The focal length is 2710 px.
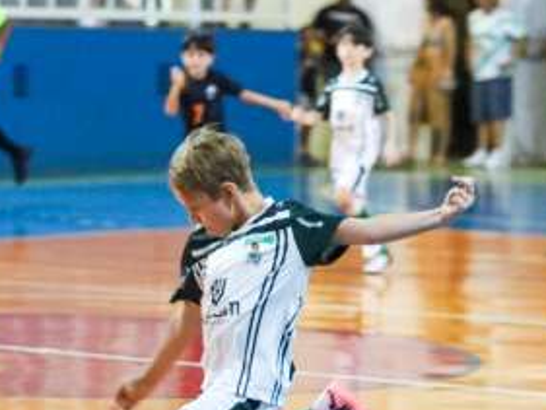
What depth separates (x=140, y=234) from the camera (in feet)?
83.7

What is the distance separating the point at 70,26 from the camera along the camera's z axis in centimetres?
3357

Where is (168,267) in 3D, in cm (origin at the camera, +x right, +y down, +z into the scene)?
(-86, 51, 2233)

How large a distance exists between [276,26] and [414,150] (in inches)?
110

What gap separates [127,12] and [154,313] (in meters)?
15.7

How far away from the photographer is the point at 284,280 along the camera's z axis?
30.8ft

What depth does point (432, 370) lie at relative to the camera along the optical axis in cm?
1606

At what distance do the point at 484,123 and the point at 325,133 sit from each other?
2.19m

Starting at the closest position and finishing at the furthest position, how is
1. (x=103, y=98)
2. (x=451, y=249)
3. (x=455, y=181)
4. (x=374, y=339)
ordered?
(x=455, y=181) → (x=374, y=339) → (x=451, y=249) → (x=103, y=98)

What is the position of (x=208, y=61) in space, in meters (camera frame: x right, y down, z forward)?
(-0.55, -1.23, 23.15)

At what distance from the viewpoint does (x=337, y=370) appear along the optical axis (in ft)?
52.6

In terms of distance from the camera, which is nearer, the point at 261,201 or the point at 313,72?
the point at 261,201

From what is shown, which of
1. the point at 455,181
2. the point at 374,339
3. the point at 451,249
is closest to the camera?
the point at 455,181

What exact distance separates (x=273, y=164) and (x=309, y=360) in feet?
66.4

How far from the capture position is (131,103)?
113 feet

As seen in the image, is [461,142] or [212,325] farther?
[461,142]

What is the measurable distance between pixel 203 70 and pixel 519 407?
913 centimetres

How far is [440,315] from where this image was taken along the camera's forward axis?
62.5ft

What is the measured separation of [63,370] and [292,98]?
2125 cm

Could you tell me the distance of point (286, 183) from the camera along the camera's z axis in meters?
32.7

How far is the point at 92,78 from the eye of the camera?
111 ft

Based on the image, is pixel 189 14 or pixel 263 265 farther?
pixel 189 14

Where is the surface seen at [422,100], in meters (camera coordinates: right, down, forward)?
(2.09, -1.46, 37.78)
